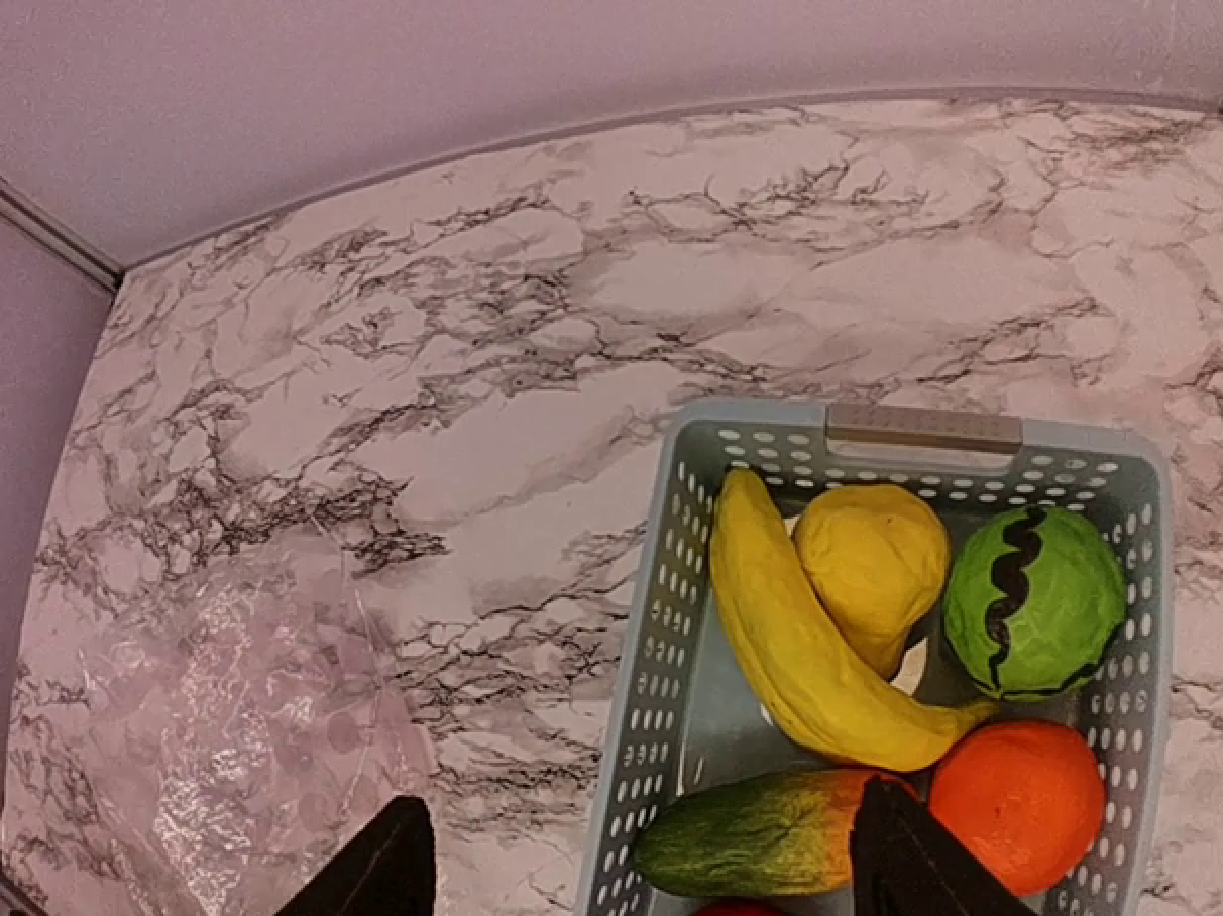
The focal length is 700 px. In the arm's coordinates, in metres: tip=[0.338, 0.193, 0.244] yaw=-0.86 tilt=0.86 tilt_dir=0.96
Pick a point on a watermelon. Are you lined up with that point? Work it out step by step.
Watermelon: at (1034, 598)
Going straight down, the gripper lands at: (774, 763)
Gap right in the image ≈ 0.107 m
Gap up in the image ≈ 0.053 m
Image right, in the arm's axes = (cos(yaw), sin(yaw)) = (cos(-0.86), sin(-0.86)) = (0.652, -0.758)
Image up, in the arm's axes = (-sin(yaw), cos(yaw)) = (0.758, 0.652)
Move = gap right × image right + gap up × image up = 0.107 × (0.652, -0.758) + 0.053 × (0.758, 0.652) = (0.110, -0.047) m
Goal = tip + move = (0.338, 0.193) + (0.110, -0.047) = (0.448, 0.146) m
Distance to move = √(0.110² + (-0.047)²) = 0.120 m
Lined up (within 0.02 m)? 0.120 ≥ 0.02, so no
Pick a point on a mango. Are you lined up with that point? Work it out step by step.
Mango: at (757, 836)
Going straight down, the gripper lands at: (774, 763)
Gap right in the image ≈ -0.002 m
Gap up in the image ≈ -0.027 m
Image right, in the arm's axes = (cos(yaw), sin(yaw)) = (cos(-0.86), sin(-0.86)) = (0.652, -0.758)
Image up, in the arm's axes = (-sin(yaw), cos(yaw)) = (0.758, 0.652)
Move = gap right × image right + gap up × image up = -0.002 × (0.652, -0.758) + (-0.027) × (0.758, 0.652) = (-0.022, -0.016) m
Goal = tip + move = (0.338, 0.193) + (-0.022, -0.016) = (0.316, 0.177) m
Distance to move = √((-0.022)² + (-0.016)²) = 0.027 m
Lined up (within 0.02 m)? 0.027 ≥ 0.02, so no
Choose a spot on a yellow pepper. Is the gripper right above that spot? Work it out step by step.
Yellow pepper: at (872, 563)
Going straight down, the gripper lands at: (774, 763)
Gap right in the image ≈ 0.049 m
Gap up in the image ≈ 0.077 m
Image right, in the arm's axes = (cos(yaw), sin(yaw)) = (cos(-0.86), sin(-0.86)) = (0.652, -0.758)
Image up, in the arm's axes = (-sin(yaw), cos(yaw)) = (0.758, 0.652)
Move = gap right × image right + gap up × image up = 0.049 × (0.652, -0.758) + 0.077 × (0.758, 0.652) = (0.090, 0.013) m
Goal = tip + move = (0.338, 0.193) + (0.090, 0.013) = (0.428, 0.206) m
Distance to move = √(0.090² + 0.013²) = 0.091 m
Lined up (within 0.02 m)? 0.091 ≥ 0.02, so no
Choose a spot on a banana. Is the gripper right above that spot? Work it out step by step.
Banana: at (798, 646)
Going straight down, the gripper lands at: (774, 763)
Gap right in the image ≈ 0.017 m
Gap up in the image ≈ 0.047 m
Image right, in the arm's axes = (cos(yaw), sin(yaw)) = (cos(-0.86), sin(-0.86)) = (0.652, -0.758)
Image up, in the arm's axes = (-sin(yaw), cos(yaw)) = (0.758, 0.652)
Move = gap right × image right + gap up × image up = 0.017 × (0.652, -0.758) + 0.047 × (0.758, 0.652) = (0.047, 0.018) m
Goal = tip + move = (0.338, 0.193) + (0.047, 0.018) = (0.385, 0.211) m
Distance to move = √(0.047² + 0.018²) = 0.050 m
Lined up (within 0.02 m)? 0.050 ≥ 0.02, so no
